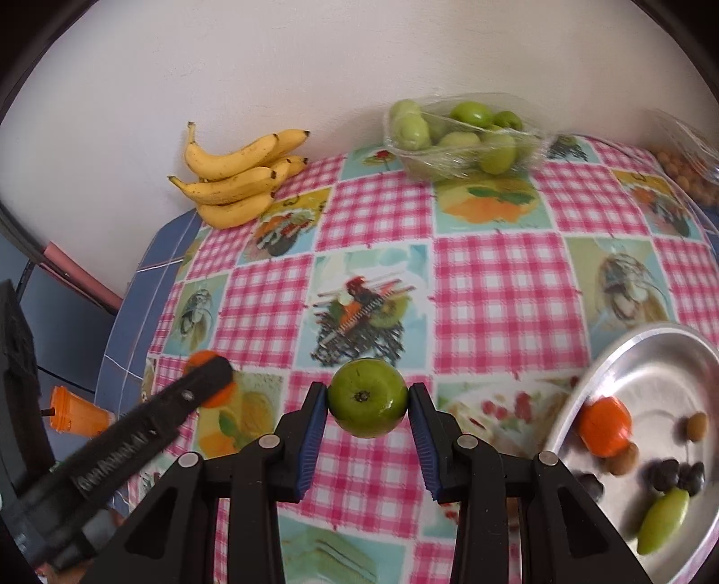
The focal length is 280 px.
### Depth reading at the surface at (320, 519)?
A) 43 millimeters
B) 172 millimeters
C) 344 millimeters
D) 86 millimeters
B

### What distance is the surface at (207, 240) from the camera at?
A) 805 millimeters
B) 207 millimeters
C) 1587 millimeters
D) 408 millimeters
D

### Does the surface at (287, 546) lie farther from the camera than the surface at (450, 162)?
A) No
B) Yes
A

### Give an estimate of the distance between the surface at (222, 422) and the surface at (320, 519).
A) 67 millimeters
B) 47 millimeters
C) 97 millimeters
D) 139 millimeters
D

